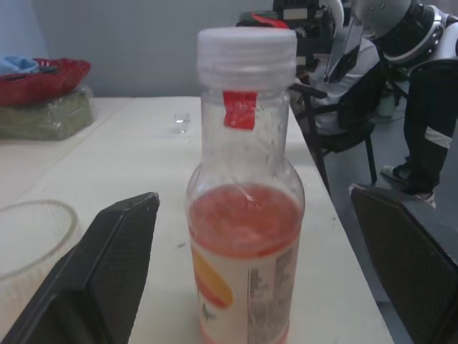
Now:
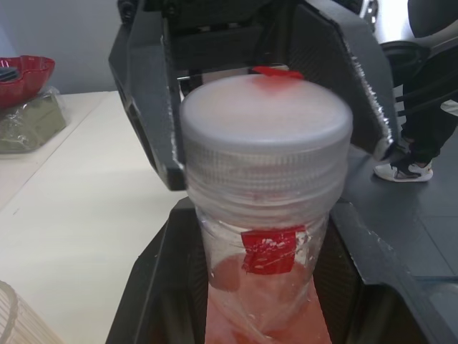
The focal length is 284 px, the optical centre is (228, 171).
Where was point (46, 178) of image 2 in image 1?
[75, 160]
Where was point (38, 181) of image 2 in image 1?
[68, 163]
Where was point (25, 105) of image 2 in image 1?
[61, 99]
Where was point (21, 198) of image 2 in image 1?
[52, 174]
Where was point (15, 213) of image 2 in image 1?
[47, 185]
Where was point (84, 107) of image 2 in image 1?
[110, 109]
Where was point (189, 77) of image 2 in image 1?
hidden
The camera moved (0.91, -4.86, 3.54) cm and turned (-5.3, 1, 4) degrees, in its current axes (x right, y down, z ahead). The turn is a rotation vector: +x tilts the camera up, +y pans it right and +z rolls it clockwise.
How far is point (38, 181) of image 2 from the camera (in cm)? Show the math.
Match in image 1: (68, 163)
Lens distortion: small
Corrected for the turn = (68, 163) rotated by (5.3, -1, -4) degrees = (59, 148)
Shift in y = 148 - 181 = -33 px
Pixels from centre = 148 - 171 = -23 px
Depth = (focal length · move down - pixels from centre · move ahead) / shift = (284 · (-4.86) - (-23) · 3.54) / (-33) = (-1380.24 - (-81.42)) / (-33) = -1298.82 / (-33) = 39.4 cm
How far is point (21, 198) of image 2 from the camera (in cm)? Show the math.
Match in image 1: (52, 174)
Lens distortion: small
Corrected for the turn = (52, 174) rotated by (5.3, -1, -4) degrees = (45, 160)
Shift in y = 160 - 198 = -38 px
Pixels from centre = 160 - 171 = -11 px
Depth = (focal length · move down - pixels from centre · move ahead) / shift = (284 · (-4.86) - (-11) · 3.54) / (-38) = (-1380.24 - (-38.94)) / (-38) = -1341.3 / (-38) = 35.3 cm
